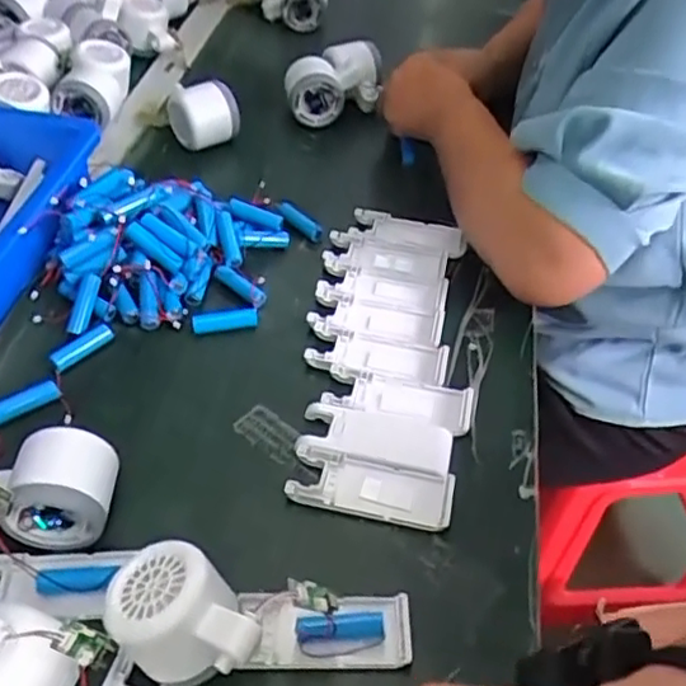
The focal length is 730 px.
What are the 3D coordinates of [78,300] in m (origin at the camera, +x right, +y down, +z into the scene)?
(-0.206, -0.033, 0.570)

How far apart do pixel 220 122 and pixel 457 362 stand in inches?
14.46

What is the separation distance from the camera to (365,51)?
82.3 centimetres

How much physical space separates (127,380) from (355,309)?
0.189 metres

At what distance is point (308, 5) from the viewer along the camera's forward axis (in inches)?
39.19

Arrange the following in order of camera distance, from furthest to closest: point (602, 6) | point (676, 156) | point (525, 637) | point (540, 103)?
1. point (540, 103)
2. point (602, 6)
3. point (676, 156)
4. point (525, 637)

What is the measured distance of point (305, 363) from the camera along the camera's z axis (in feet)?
1.827

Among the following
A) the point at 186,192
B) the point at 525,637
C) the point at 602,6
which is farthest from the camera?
the point at 186,192

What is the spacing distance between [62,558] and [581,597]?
893mm

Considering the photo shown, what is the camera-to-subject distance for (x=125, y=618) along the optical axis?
0.361m

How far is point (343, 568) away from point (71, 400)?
0.226 m

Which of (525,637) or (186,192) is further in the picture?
(186,192)

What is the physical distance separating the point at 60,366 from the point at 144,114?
1.242 ft

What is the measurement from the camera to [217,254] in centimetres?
62.3

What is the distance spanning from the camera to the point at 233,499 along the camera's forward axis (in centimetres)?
47.6

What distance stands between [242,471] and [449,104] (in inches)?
14.62

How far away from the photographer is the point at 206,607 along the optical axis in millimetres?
364

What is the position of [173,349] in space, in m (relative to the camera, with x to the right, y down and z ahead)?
(-0.133, 0.005, 0.576)

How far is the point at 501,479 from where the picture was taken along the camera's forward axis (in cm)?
49.8

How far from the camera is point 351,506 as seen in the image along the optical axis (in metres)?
0.472

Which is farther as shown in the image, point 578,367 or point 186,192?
point 578,367

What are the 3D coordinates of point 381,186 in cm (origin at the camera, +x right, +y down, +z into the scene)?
(4.5, -18.1, 84.9)
